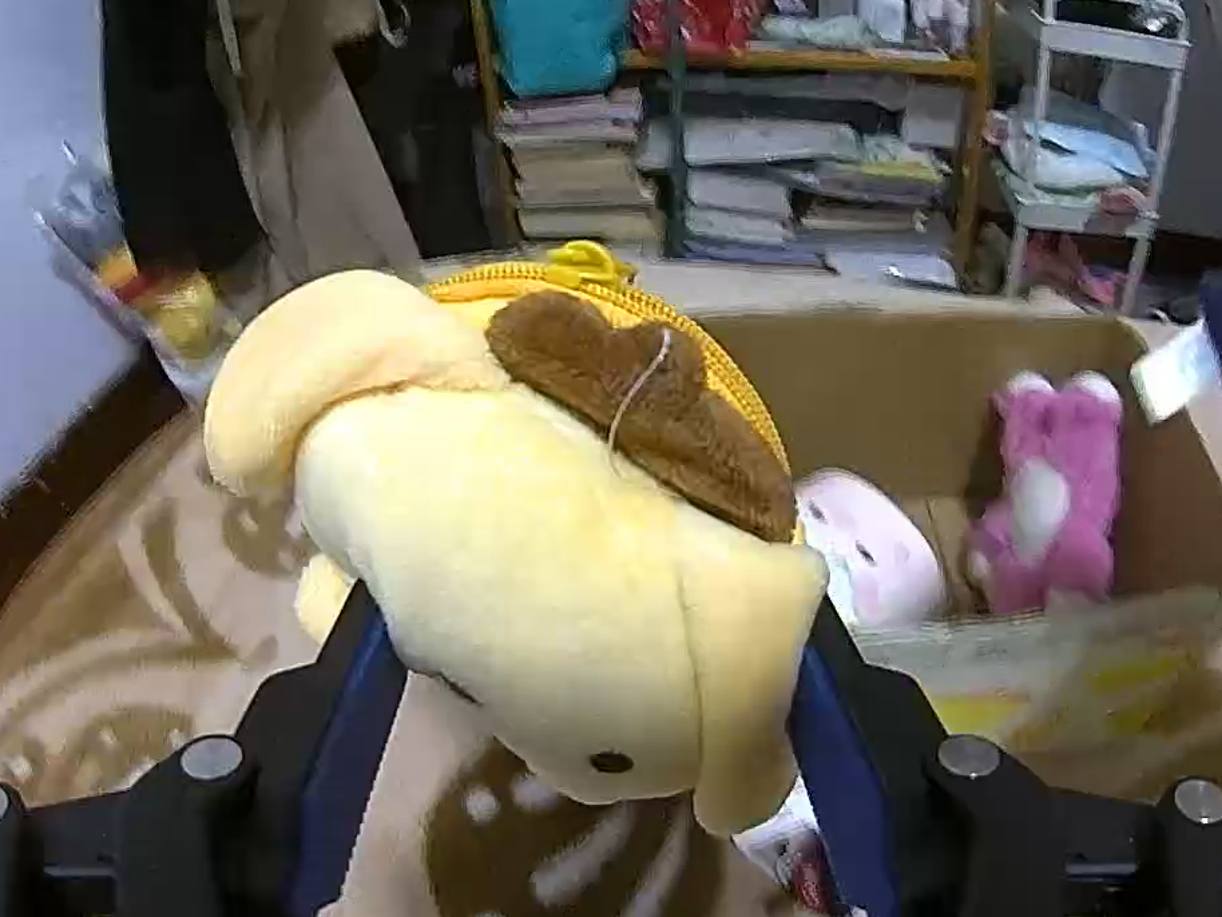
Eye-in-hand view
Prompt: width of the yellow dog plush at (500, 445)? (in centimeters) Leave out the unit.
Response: 5.5

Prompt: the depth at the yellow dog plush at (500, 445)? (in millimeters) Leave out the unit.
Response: 98

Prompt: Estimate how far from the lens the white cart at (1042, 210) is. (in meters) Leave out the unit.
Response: 0.885

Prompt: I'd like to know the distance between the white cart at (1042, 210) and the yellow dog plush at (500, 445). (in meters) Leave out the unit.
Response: 0.993

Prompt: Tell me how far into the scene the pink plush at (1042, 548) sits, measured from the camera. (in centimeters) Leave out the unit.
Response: 27.3

